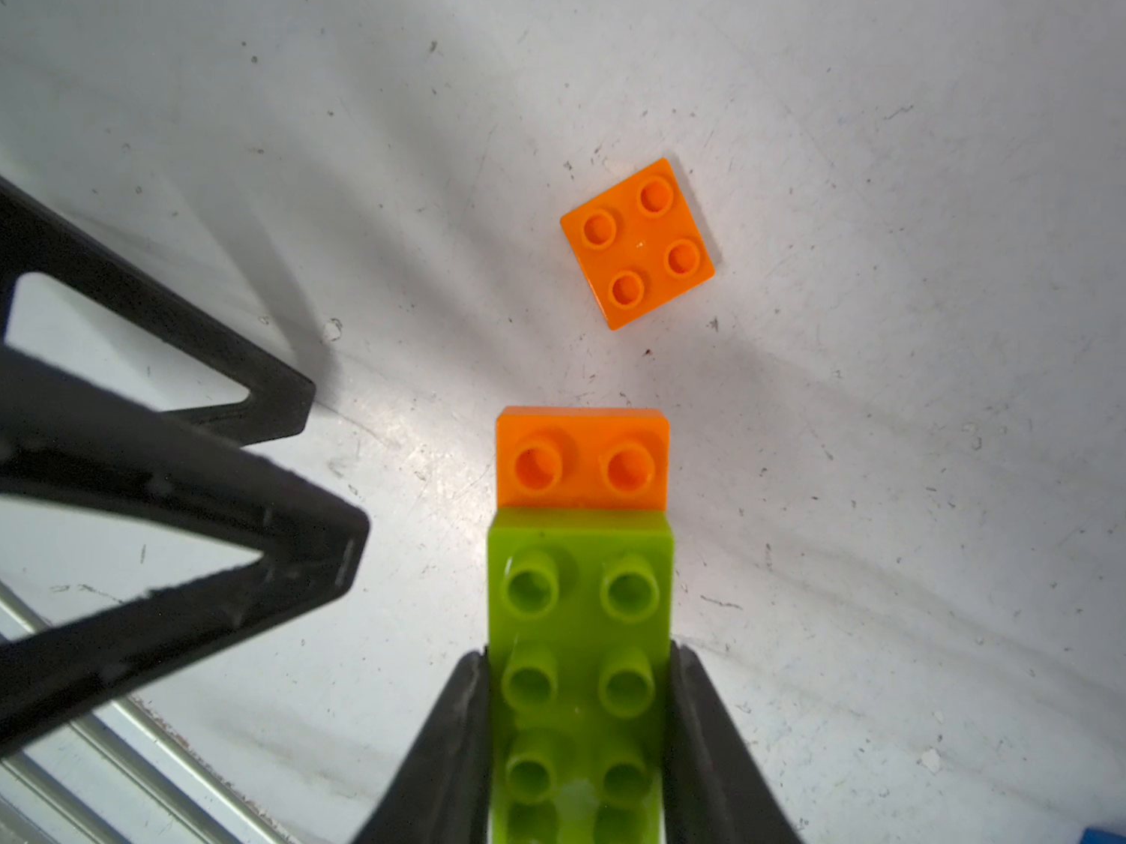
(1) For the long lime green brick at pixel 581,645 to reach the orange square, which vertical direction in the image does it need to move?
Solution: up
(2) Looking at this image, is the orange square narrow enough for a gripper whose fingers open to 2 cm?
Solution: nope
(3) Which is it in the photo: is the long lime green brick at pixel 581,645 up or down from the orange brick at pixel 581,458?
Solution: down
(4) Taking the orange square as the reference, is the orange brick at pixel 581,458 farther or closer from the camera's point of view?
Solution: closer
